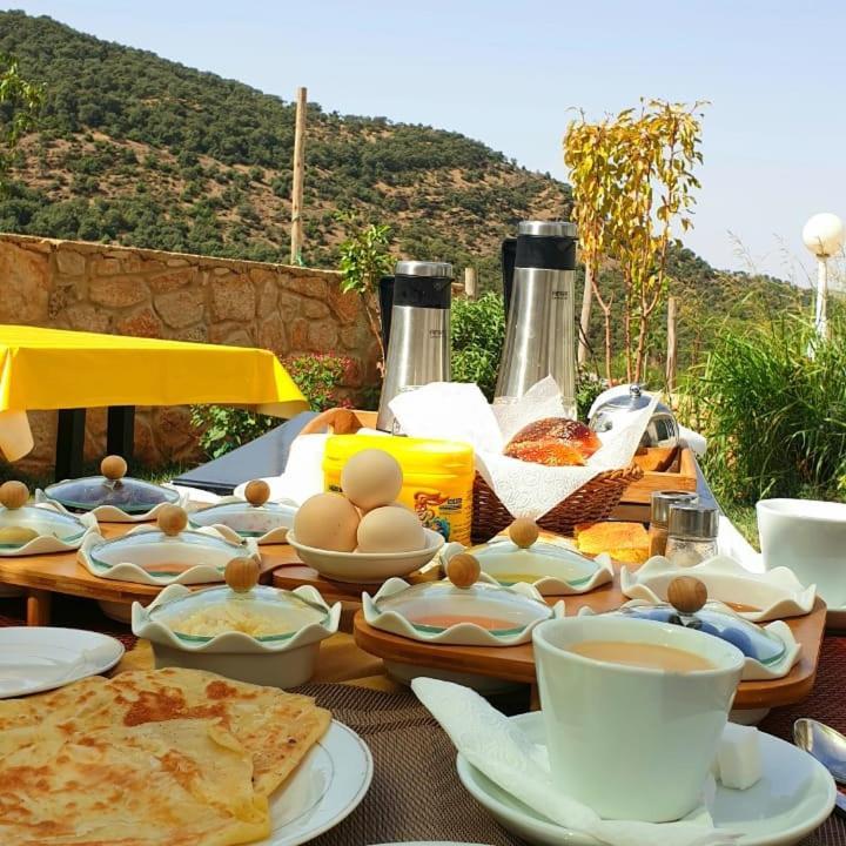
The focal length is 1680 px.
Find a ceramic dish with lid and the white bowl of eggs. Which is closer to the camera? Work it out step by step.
Ceramic dish with lid: at (720, 624), depth ≈ 102.6 cm
White bowl of eggs: at (363, 525), depth ≈ 115.7 cm
Compare the depths: 102.6 < 115.7
Closer: ceramic dish with lid
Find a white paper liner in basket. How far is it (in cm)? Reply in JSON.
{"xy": [496, 432], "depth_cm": 155.1}
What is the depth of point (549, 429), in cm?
154.4
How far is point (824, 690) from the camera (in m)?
1.094
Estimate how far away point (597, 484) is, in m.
1.435
